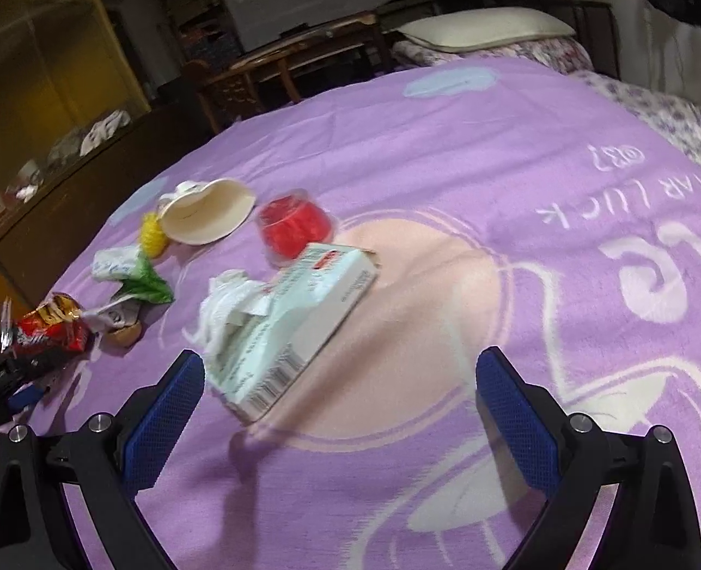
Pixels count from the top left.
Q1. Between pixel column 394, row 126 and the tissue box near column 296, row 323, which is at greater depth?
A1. I'd go with pixel column 394, row 126.

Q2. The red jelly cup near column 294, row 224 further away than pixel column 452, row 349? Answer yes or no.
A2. Yes.

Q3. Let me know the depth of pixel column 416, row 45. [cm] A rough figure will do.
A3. Roughly 103 centimetres from the viewpoint.

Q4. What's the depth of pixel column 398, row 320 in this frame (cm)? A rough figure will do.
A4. Approximately 16 centimetres.

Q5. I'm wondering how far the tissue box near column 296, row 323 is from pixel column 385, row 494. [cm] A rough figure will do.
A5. Close to 9 centimetres.

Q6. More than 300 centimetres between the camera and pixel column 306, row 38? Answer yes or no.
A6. No.

